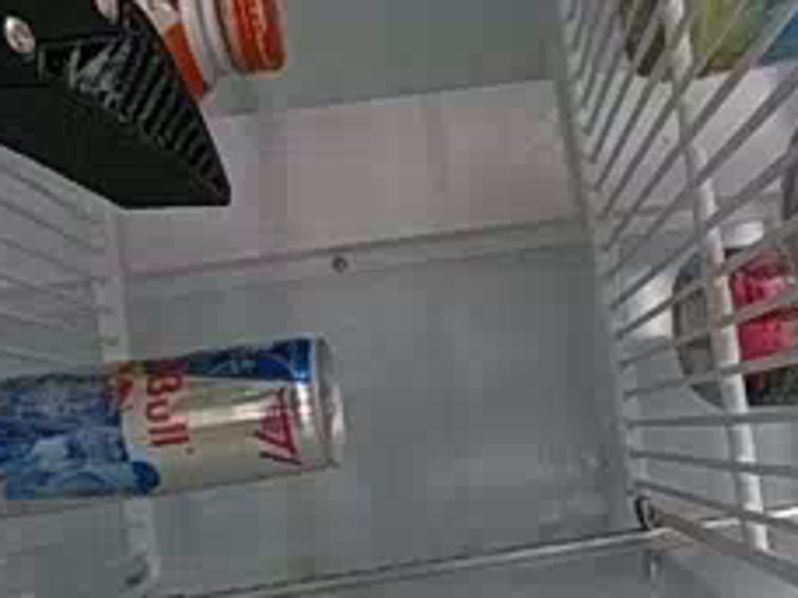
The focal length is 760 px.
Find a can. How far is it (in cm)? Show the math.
Pixel: (138, 428)
Endpoints: (136, 361), (155, 496)
Size in the image = sqrt((155 - 136)**2 + (496 - 361)**2) = 136 px
Physical size ~ 5.0 cm
Distance from the camera = focal length * physical size / size in the image = 760 * 5.0 / 136 = 27.9 cm
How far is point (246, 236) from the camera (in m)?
0.433
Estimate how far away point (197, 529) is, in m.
0.428
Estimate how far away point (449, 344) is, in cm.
44.0
